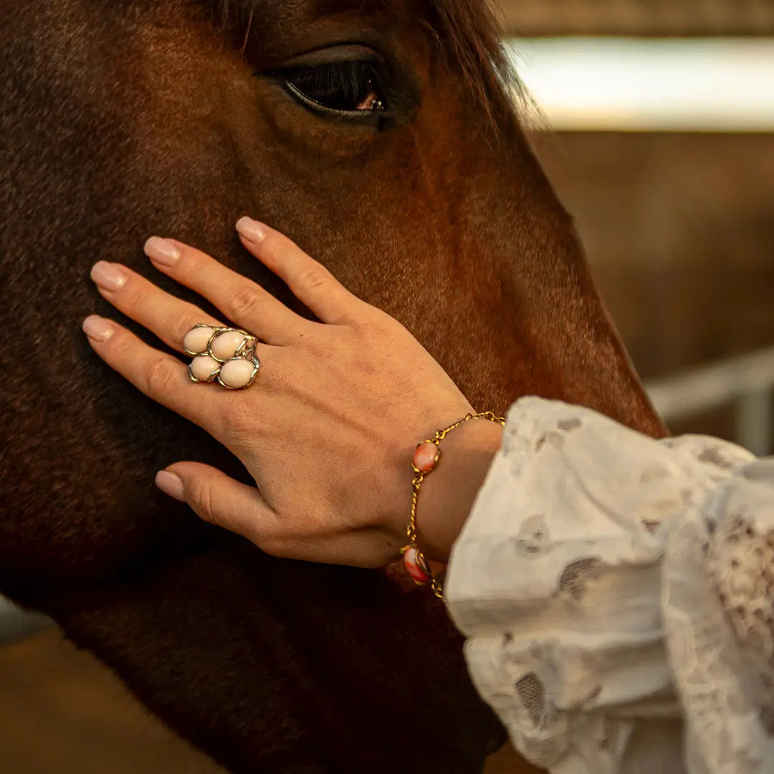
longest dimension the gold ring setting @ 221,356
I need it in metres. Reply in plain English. Taking its longest dimension, the gold ring setting @ 221,356 measures about 0.033 meters.
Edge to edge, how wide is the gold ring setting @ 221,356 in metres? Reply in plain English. The width of the gold ring setting @ 221,356 is 0.023 meters.
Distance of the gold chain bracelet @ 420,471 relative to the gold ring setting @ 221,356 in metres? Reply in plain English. The distance from the gold ring setting @ 221,356 to the gold chain bracelet @ 420,471 is 0.102 meters.
